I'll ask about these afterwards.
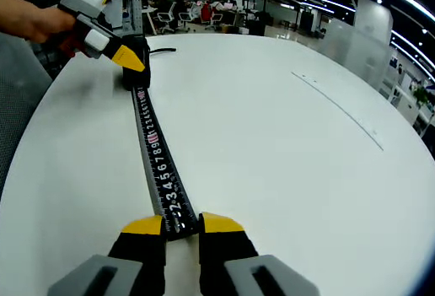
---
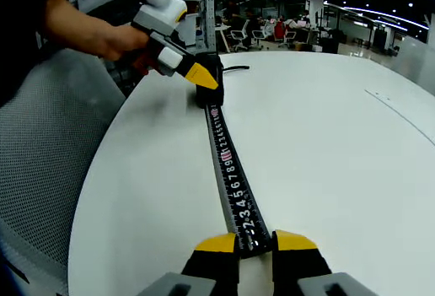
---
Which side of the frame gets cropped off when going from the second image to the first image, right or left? Left
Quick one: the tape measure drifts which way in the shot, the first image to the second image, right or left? Right
